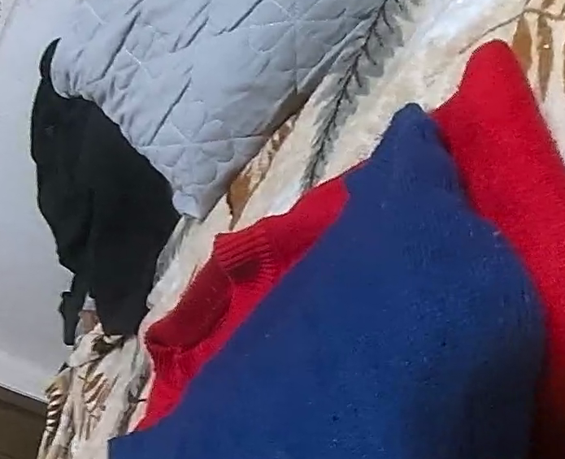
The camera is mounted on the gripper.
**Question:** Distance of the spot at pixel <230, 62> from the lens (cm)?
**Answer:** 43.0 cm

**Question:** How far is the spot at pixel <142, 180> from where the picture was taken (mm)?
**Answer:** 675 mm

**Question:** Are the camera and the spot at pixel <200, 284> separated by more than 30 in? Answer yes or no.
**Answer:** No

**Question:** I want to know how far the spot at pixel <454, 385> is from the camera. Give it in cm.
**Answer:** 10.4 cm

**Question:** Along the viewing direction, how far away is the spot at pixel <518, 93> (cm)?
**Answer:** 16.0 cm

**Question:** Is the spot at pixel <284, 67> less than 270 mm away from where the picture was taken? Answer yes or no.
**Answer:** No

